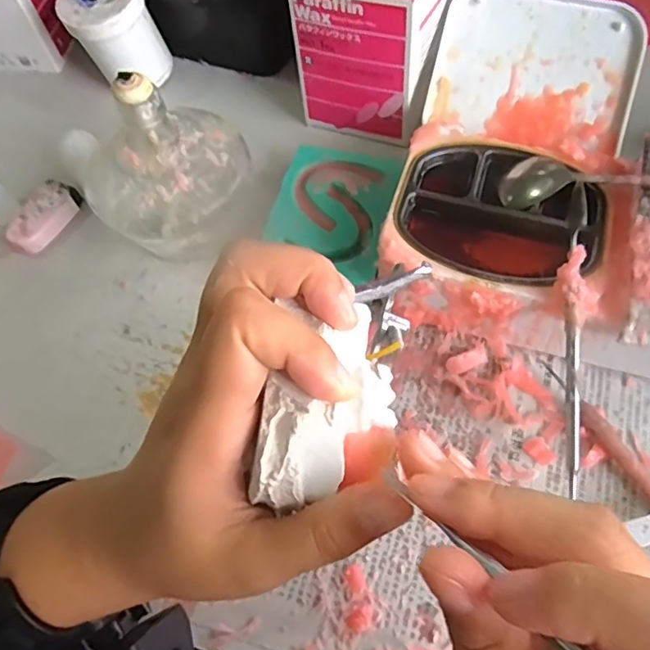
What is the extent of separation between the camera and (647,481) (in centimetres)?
26.9

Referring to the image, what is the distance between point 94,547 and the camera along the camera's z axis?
0.197 metres

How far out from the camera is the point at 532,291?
27.7cm

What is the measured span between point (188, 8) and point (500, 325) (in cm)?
33.5

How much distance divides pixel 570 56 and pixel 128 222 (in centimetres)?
29.5

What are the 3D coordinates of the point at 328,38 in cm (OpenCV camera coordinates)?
(0.3, -18.1, 35.9)

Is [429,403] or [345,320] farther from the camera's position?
[429,403]

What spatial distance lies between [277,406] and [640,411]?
0.230 metres

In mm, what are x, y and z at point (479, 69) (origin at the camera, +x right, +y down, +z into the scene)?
(103, -169, 368)

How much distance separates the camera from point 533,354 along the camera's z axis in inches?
12.46

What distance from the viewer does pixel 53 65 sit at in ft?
1.563

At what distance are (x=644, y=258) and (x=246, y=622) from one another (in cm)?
25.7

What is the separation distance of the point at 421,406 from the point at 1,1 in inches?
16.42

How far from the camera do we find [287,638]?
258 millimetres

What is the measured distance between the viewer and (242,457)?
0.169 meters

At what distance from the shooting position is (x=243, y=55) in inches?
17.56

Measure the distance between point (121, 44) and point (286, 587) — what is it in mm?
369

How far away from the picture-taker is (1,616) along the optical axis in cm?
20.6

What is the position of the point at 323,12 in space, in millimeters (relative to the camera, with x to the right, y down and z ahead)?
(0, -190, 347)

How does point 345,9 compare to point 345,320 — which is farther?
point 345,9

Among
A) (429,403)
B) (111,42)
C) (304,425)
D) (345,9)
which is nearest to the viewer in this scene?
(304,425)

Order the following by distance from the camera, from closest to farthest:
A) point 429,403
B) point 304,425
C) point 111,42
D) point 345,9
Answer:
point 304,425 → point 429,403 → point 345,9 → point 111,42

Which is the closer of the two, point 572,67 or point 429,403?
point 429,403
